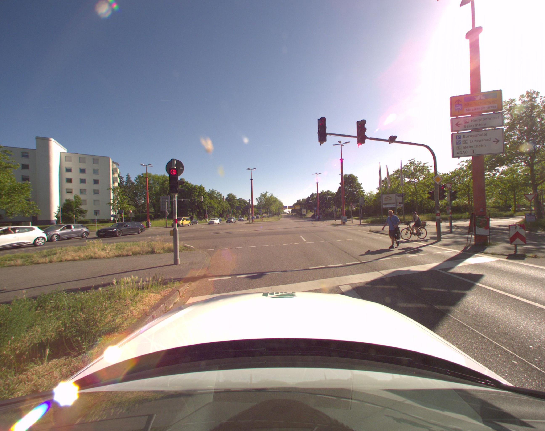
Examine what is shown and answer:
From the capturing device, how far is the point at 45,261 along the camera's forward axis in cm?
795

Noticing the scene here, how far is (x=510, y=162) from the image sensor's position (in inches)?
875

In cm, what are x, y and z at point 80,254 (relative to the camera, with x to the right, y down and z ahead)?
(-823, 165, 857)

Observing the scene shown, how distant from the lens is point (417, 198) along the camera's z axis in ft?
122

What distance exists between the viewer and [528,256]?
7002 millimetres

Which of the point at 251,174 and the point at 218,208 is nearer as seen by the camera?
the point at 251,174

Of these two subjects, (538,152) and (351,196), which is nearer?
(538,152)

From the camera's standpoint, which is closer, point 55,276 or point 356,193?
point 55,276

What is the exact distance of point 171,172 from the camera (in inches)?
258

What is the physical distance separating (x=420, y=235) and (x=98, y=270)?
16912 millimetres

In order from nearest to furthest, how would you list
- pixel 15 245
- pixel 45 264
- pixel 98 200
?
pixel 45 264
pixel 15 245
pixel 98 200

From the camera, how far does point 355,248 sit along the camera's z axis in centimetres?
932

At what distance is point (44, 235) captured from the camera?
46.3 feet

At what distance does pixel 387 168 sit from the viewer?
120ft

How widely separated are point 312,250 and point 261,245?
3004 millimetres

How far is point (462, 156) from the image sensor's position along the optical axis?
31.6 ft

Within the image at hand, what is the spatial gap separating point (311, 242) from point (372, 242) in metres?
3.39

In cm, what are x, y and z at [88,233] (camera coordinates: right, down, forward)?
(-1888, 191, 2049)

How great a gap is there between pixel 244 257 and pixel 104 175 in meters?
68.2

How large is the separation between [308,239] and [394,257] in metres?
6.19

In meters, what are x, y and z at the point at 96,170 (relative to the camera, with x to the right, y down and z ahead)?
(-49.17, -11.87, 55.68)

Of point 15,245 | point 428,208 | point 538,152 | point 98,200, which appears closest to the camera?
point 15,245

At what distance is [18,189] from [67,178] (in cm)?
2173
